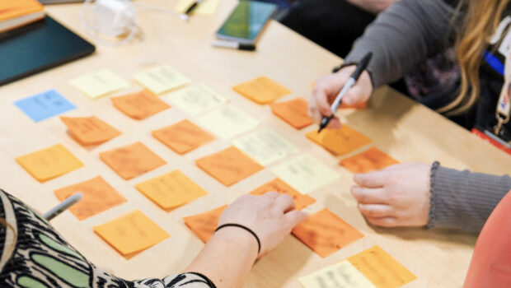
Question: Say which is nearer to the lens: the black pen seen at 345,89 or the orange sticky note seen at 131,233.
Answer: orange sticky note

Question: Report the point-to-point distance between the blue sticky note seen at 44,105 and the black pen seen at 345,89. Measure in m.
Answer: 0.43

